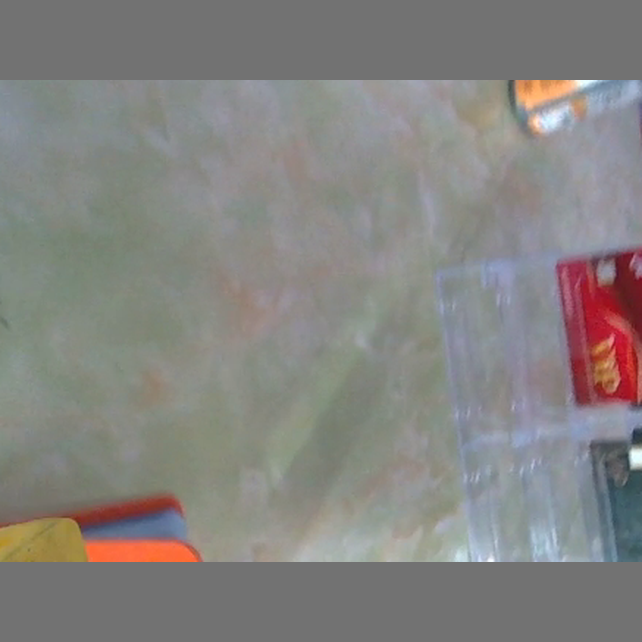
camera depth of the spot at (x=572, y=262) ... 325 mm
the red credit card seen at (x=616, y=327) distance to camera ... 312 mm
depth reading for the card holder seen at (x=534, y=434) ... 329 mm
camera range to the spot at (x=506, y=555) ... 333 mm
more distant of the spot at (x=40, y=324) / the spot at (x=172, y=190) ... the spot at (x=172, y=190)
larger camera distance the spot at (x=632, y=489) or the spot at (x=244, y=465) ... the spot at (x=632, y=489)
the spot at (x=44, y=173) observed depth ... 191 mm
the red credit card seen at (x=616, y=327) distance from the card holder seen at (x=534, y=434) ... 77 mm
